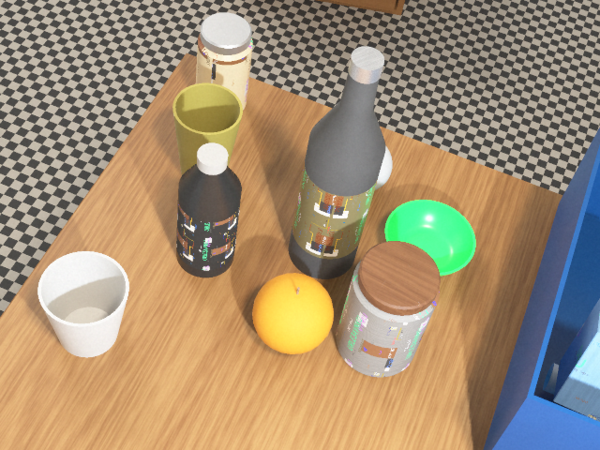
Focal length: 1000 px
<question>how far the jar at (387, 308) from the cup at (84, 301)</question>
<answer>32.1 cm</answer>
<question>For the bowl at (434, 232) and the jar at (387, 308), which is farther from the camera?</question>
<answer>the bowl</answer>
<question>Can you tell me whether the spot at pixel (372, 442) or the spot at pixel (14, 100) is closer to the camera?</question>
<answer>the spot at pixel (372, 442)</answer>
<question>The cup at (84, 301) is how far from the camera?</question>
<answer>103.8 cm</answer>
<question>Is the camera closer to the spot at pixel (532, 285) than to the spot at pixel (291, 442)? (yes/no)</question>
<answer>no</answer>
